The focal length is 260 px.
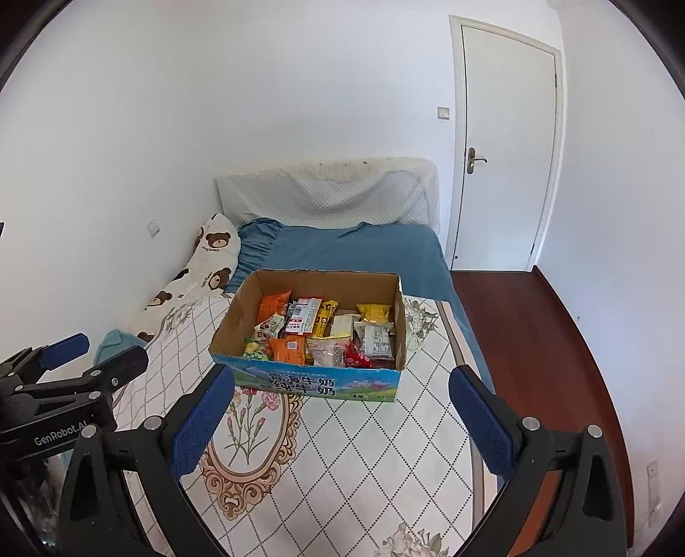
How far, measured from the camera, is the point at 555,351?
52.95 inches

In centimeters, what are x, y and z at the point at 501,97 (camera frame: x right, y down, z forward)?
(109.7, -133.3, 118.4)

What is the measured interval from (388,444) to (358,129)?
5.651ft

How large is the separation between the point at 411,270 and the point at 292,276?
0.88 m

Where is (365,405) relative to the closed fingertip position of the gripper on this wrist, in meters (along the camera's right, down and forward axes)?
(0.042, 0.170, 0.315)

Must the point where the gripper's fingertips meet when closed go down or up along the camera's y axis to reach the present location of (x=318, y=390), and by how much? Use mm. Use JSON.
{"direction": "down", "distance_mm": 139}

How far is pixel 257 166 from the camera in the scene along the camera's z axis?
5.528ft

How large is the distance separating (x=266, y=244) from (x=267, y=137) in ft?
2.52

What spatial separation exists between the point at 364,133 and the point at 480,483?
1813 millimetres

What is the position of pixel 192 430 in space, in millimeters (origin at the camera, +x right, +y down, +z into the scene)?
(-50, 46, 69)

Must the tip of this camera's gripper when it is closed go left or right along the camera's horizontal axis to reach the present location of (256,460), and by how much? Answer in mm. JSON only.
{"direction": "left", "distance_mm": 152}

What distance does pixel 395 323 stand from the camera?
1.796 feet

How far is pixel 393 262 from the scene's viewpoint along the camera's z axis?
1414 millimetres

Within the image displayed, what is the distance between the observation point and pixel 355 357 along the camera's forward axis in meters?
0.47

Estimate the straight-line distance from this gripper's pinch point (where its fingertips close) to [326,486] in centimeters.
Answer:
34.1

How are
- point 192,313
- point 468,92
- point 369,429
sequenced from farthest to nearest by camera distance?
point 468,92 → point 192,313 → point 369,429

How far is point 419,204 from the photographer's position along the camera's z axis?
1.68m

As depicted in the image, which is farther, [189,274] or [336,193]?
[336,193]

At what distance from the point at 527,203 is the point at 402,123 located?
118.1cm

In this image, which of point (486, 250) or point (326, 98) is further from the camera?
point (486, 250)

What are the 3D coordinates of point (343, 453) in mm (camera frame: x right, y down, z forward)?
(3, 265, 376)

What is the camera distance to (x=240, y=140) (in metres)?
1.55

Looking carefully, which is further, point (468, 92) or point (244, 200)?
point (244, 200)

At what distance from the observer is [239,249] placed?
1626 millimetres

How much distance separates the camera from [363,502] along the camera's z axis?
0.31 m

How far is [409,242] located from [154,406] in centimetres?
150.6

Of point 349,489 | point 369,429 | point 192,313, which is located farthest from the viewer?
point 192,313
